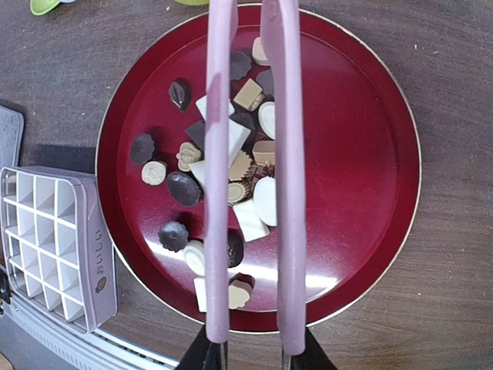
Can I get the width of the chocolate at (186, 190)? Answer: 3.6 centimeters
Please give distance of the red plate at (363, 166) from the chocolate at (186, 190). Answer: 15.6 centimeters
Depth reading at the chocolate at (186, 190)? Answer: 22.3 centimeters
